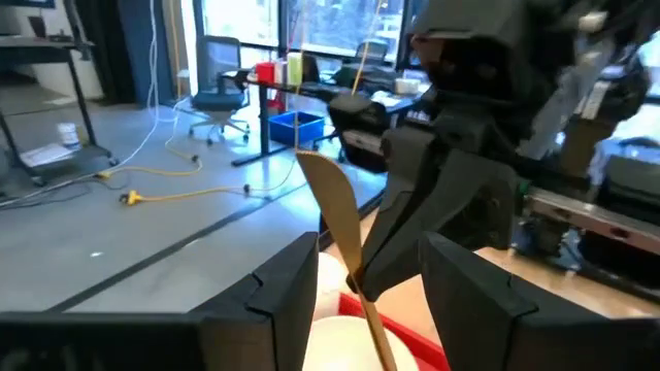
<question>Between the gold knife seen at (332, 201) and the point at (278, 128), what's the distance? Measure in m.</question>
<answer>3.492 m</answer>
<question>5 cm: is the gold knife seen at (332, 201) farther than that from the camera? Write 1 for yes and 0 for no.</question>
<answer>1</answer>
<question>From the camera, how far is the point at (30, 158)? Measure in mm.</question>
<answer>2602 mm</answer>
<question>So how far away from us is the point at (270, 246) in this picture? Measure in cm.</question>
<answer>208.9 cm</answer>
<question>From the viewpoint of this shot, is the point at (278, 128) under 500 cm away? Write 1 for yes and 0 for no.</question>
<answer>1</answer>
